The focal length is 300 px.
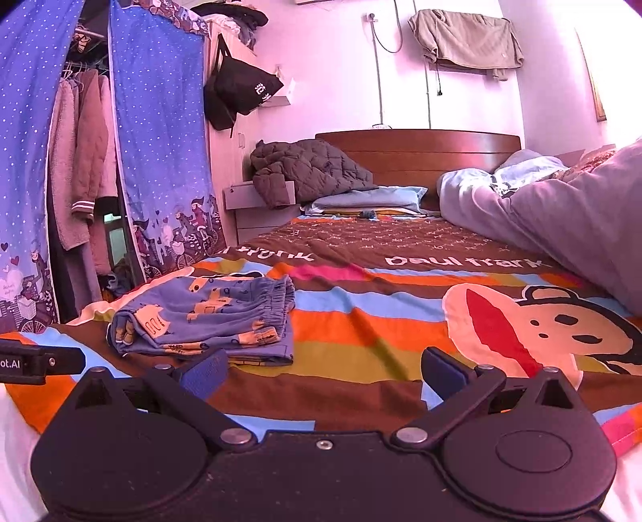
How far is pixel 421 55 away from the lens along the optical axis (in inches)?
65.45

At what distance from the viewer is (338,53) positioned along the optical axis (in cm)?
179.0

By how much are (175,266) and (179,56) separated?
100.8cm

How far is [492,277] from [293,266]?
0.422 meters

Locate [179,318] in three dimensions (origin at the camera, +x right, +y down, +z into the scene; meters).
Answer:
(-0.175, 0.048, 0.336)

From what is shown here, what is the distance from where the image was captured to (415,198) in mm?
1595

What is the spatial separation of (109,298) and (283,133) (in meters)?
1.654

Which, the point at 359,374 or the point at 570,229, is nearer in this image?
the point at 359,374

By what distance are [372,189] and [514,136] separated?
1.156 metres

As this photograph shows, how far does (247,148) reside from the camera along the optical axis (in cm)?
189.4

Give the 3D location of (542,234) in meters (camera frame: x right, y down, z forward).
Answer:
(0.536, -0.107, 0.597)

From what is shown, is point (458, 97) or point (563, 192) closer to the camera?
point (563, 192)

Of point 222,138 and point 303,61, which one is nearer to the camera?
point 222,138

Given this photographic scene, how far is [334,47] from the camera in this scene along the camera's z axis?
1780 millimetres

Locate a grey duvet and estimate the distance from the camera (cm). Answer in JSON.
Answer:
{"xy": [562, 217], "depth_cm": 49.4}

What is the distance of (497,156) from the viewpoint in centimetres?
170.2

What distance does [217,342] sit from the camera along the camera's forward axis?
28.2cm

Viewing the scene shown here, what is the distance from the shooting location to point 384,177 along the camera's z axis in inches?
73.81
